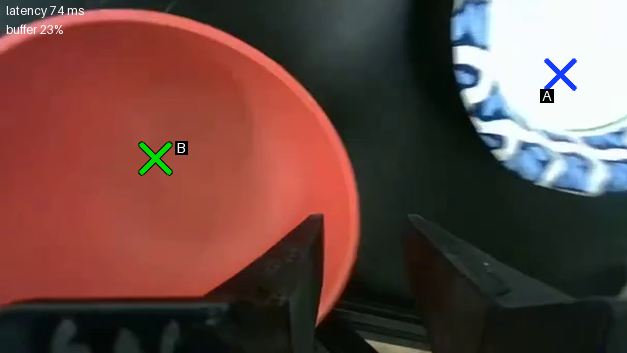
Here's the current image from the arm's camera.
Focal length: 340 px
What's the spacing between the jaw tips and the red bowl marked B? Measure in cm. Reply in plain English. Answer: The straight-line distance between the gripper tips and the red bowl marked B is 13.3 cm.
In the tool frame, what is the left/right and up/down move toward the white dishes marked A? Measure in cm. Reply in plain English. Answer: To point right at the white dishes marked A, I need to shift 12.5 cm right and 4.2 cm up.
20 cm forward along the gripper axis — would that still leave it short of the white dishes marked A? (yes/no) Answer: No.
